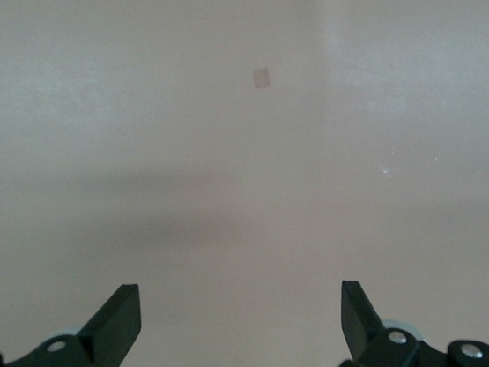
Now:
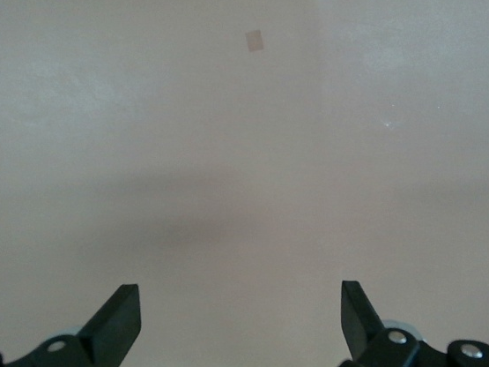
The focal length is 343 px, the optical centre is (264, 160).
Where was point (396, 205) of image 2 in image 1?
[389, 251]
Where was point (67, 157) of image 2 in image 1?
[61, 176]
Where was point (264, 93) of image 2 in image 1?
[267, 130]
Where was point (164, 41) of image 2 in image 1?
[171, 70]
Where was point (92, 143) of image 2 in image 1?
[88, 164]
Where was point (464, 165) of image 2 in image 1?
[458, 217]
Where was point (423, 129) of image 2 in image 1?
[420, 178]
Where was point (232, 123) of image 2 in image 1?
[231, 156]
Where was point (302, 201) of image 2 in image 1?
[295, 240]
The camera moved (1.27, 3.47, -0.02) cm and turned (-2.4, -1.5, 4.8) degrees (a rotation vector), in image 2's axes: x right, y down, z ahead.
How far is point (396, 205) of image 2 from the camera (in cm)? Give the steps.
Match in image 1: (389, 251)
Lens distortion: small
Corrected for the turn = (389, 251) rotated by (2.4, 1.5, -4.8) degrees = (405, 226)
Disparity in y = 226 - 205 = 21 px
Pixels from centre = 226 - 160 = 66 px
Depth = (focal length * move down - pixels from centre * move ahead) / disparity = (343 * 3.47 - 66 * (-0.02)) / 21 = (1190.21 - (-1.32)) / 21 = 1191.53 / 21 = 56.7 cm
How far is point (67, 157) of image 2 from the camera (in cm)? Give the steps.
Match in image 1: (61, 176)
Lens distortion: small
Corrected for the turn = (61, 176) rotated by (2.4, 1.5, -4.8) degrees = (75, 178)
Disparity in y = 178 - 157 = 21 px
Pixels from centre = 178 - 160 = 18 px
Depth = (focal length * move down - pixels from centre * move ahead) / disparity = (343 * 3.47 - 18 * (-0.02)) / 21 = (1190.21 - (-0.36)) / 21 = 1190.57 / 21 = 56.7 cm
